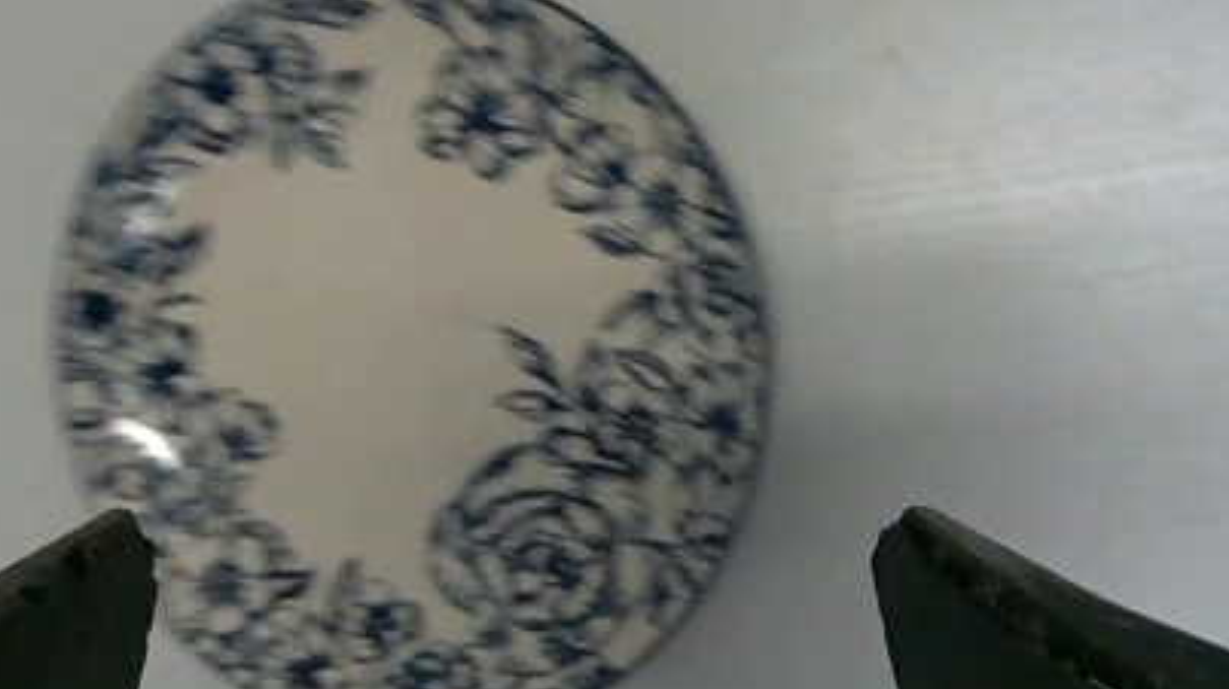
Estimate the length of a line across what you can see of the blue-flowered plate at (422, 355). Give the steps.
Real size ≈ 21.5 cm
Edges: (219, 16), (611, 684)
Apparent size = √((611 − 219)² + (684 − 16)²) = 775 px
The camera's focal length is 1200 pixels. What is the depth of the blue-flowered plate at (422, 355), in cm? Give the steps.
Depth = focal length × real size / apparent size = 1200 × 21.5 / 775 = 33.3 cm
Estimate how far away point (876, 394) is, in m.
0.307
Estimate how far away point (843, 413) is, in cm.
31.0
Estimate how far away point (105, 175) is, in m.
0.356
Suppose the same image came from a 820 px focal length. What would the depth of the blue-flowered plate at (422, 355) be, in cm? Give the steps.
Depth = focal length × real size / apparent size = 820 × 21.5 / 775 = 22.7 cm
